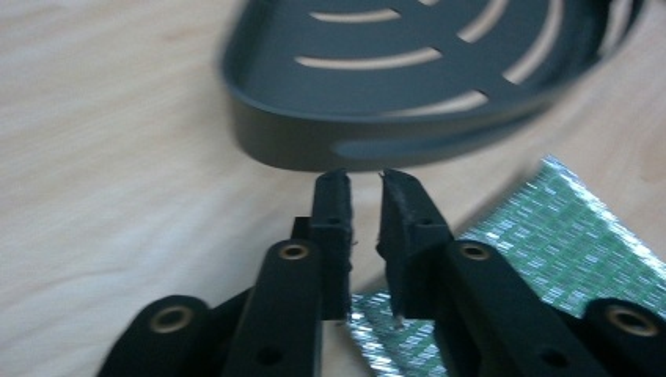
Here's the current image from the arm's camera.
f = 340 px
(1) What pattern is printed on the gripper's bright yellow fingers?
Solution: The gripper's fingers are black, not bright yellow, and no printed pattern is visible on them.
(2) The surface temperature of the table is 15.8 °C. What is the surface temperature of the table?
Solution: 15.8 °C
(3) If I drew a straight line from pixel 388,47 to the point seen at 552,228, how long would it be?
Solution: 13.3 cm
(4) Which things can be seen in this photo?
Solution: A dark slotted corner shelf, a shiny green and silver pad and black gripper fingers are seen over a pale wooden surface.
(5) What's the distance from my viewpoint to the point seen at 552,228?
Solution: 16.1 cm
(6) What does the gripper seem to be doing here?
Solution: Reaching towards a slotted shelf
